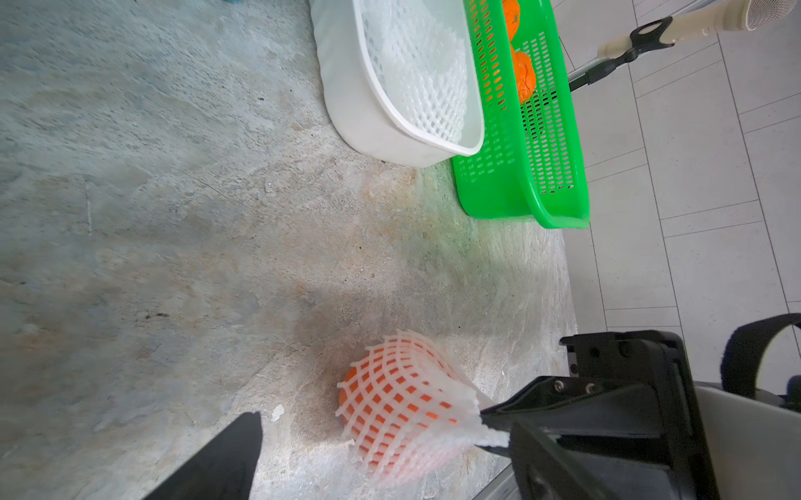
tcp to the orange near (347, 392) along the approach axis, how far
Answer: 2.4 in.
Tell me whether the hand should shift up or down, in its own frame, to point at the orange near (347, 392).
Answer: Down.
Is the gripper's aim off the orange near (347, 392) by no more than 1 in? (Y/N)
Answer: N.
